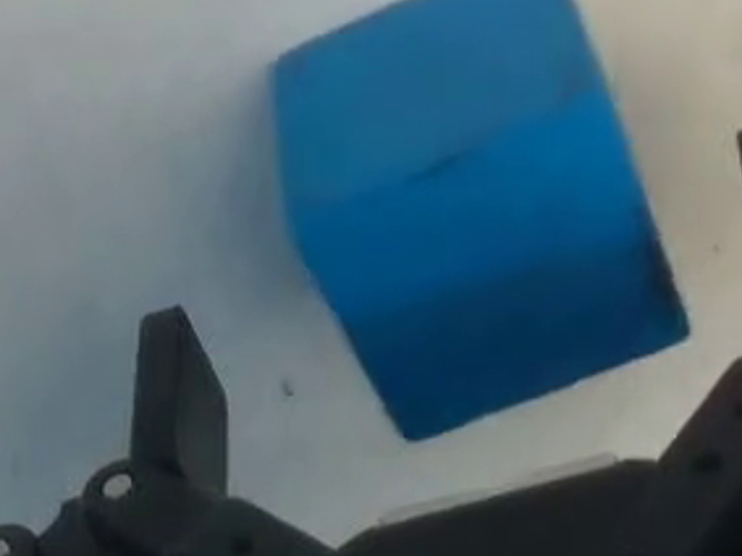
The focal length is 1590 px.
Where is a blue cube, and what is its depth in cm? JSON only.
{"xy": [473, 192], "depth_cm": 22.7}
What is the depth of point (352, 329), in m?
0.241
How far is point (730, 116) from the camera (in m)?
0.279
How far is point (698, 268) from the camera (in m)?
0.301
